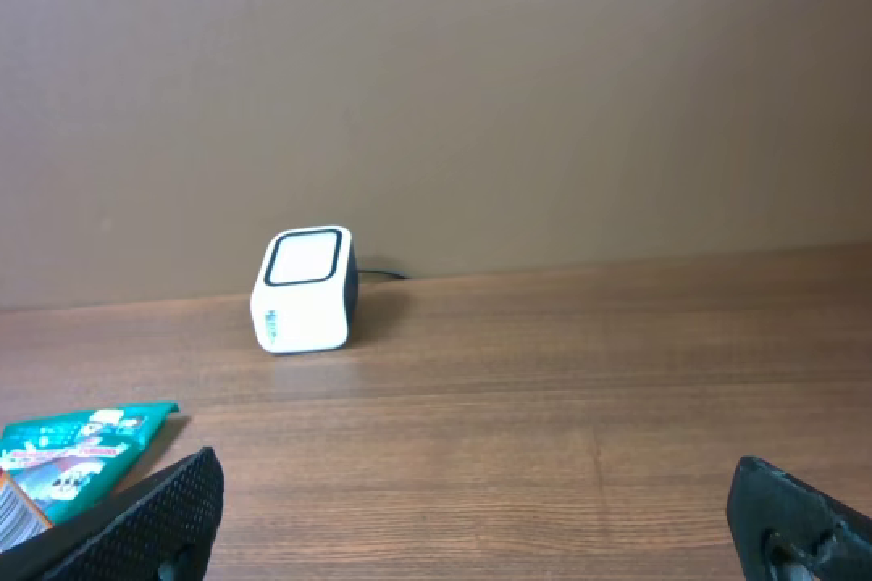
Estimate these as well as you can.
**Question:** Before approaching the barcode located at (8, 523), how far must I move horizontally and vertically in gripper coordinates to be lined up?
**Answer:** 19 cm left and 10 cm down

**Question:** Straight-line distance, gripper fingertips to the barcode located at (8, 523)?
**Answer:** 23 cm

